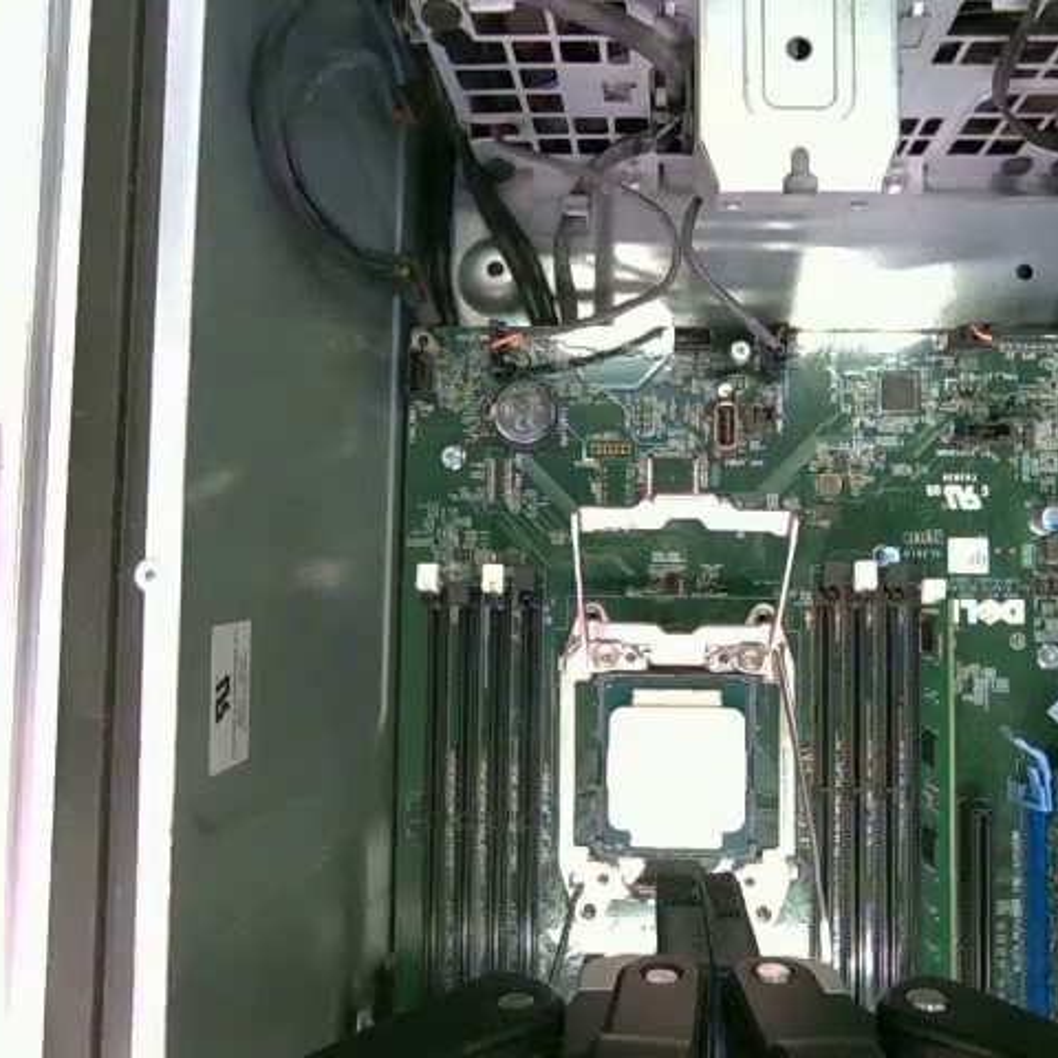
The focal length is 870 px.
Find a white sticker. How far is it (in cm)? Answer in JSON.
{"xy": [230, 693], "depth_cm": 17.8}
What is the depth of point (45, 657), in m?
0.311
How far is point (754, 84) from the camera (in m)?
0.208
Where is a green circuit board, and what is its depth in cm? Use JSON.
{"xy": [926, 457], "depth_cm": 28.4}
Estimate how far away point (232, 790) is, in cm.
17.9
